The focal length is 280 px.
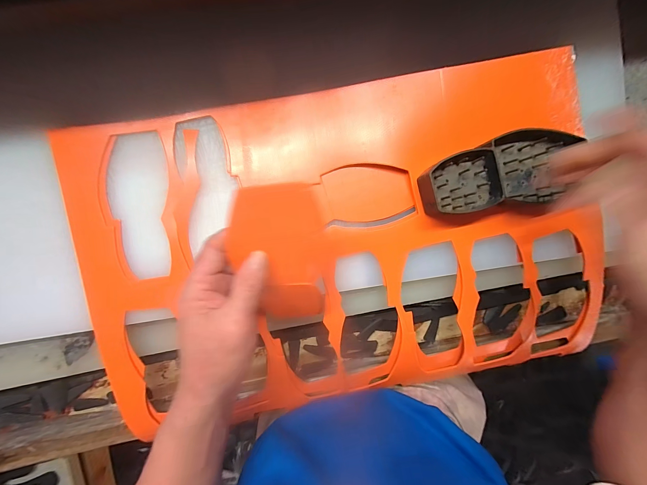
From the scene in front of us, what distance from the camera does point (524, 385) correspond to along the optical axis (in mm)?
1236

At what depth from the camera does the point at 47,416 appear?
36.6 cm

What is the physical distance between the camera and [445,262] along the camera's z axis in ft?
1.08

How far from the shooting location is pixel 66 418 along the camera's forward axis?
368 millimetres

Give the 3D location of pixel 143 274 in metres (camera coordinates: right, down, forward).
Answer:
(-0.203, 0.036, 0.313)

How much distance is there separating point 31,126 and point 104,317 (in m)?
0.50

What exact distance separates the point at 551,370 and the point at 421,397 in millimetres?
1206

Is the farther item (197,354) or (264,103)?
(264,103)

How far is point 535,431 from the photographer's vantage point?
120.4 centimetres

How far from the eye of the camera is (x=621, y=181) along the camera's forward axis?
19.0cm

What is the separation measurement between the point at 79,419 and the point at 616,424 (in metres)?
0.60

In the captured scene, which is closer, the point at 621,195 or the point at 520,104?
the point at 621,195

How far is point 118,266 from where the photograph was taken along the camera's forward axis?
0.31 metres

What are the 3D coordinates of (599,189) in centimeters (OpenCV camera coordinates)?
(20.4, -3.9, 20.5)

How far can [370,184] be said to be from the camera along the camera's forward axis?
1.037 feet

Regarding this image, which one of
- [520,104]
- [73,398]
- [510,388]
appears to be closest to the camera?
[520,104]

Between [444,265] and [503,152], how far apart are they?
0.454 ft

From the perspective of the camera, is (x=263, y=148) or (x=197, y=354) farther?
(x=263, y=148)

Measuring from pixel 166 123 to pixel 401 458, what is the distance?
1.455 feet

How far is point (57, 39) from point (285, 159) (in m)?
0.69

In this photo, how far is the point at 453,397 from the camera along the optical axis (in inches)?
15.34

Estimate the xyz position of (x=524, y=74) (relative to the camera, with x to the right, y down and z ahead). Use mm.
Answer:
(210, -176, 290)

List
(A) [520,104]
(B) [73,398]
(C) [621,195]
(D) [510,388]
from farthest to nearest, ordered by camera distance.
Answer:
(D) [510,388]
(B) [73,398]
(A) [520,104]
(C) [621,195]
